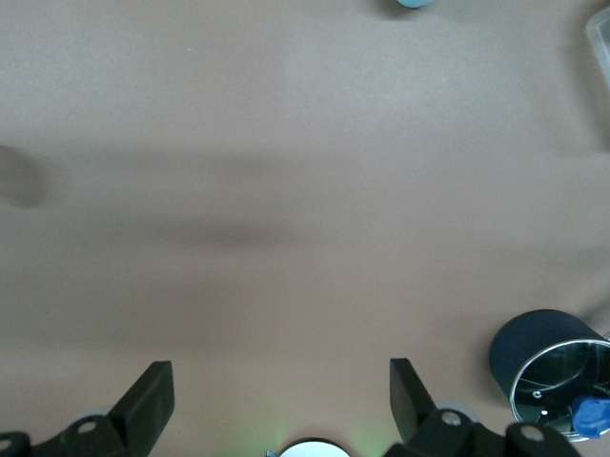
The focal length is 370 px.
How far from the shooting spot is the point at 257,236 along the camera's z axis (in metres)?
0.54

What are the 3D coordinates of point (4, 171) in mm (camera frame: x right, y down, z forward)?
(-434, -83, 523)

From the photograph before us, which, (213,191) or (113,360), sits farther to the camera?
(113,360)

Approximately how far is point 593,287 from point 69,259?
79.0 cm

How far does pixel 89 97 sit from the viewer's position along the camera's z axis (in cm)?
48.7

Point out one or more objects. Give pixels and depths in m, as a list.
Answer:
- dark round tin [548, 376]: 0.553 m

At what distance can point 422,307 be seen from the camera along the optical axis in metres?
0.56

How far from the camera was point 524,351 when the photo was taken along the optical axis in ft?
1.64

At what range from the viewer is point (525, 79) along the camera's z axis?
18.05 inches

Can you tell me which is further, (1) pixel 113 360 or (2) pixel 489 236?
(1) pixel 113 360

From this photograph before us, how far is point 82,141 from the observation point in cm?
50.5

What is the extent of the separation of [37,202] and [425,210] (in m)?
0.56

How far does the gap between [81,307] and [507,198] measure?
665 mm

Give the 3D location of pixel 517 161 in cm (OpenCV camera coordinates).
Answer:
(28.0, -9.2, 49.0)

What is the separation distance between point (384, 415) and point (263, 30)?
62.0cm

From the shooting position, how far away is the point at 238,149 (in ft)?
1.64

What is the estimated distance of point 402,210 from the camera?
0.52 meters

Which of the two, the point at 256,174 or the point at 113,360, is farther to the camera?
the point at 113,360
